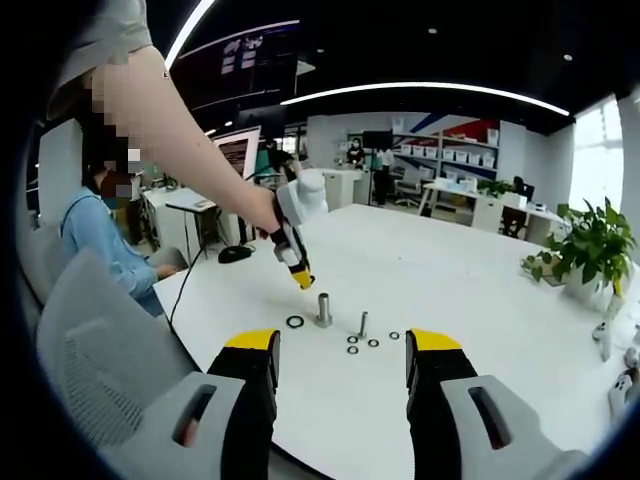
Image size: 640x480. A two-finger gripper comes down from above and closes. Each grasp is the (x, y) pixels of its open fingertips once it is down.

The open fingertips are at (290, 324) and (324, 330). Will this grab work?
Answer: No

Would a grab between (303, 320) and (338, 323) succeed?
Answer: No

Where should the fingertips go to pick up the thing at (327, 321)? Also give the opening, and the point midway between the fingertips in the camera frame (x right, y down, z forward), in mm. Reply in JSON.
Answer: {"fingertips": [[310, 308], [336, 309]], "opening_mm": 49, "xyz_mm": [-26, 130, 369]}

